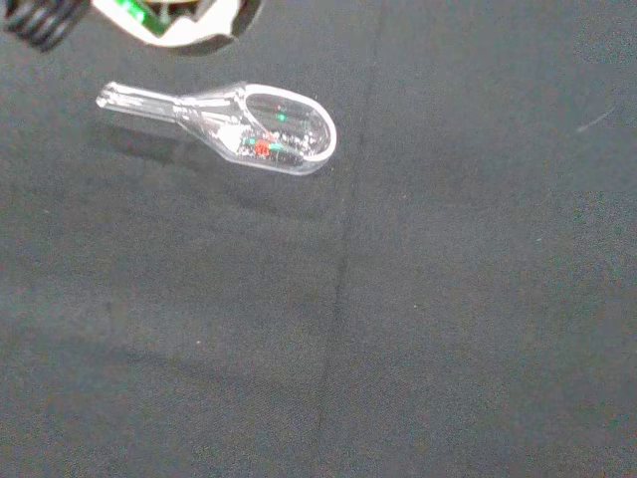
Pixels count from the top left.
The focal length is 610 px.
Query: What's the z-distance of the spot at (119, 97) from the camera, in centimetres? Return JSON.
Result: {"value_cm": 29.0}
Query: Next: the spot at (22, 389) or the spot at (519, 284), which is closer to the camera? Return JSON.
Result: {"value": "spot at (22, 389)"}
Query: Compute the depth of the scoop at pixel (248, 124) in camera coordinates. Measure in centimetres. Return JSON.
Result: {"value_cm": 28.7}
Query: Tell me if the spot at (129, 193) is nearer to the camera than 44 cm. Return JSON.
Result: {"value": true}
